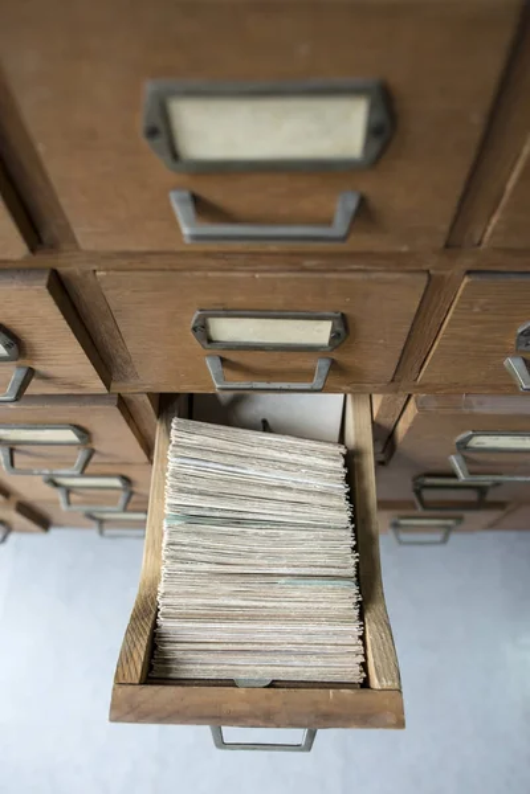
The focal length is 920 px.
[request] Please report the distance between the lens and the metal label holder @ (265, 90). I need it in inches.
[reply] ~12.6 inches
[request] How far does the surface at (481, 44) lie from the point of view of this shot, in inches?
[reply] ~12.3 inches
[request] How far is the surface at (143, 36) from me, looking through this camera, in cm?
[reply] ~31.2 centimeters
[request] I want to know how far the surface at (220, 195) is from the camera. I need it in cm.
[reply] ~36.6 centimeters
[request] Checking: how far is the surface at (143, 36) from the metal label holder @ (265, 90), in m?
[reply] ~0.045 meters
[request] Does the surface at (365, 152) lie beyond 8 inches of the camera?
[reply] yes
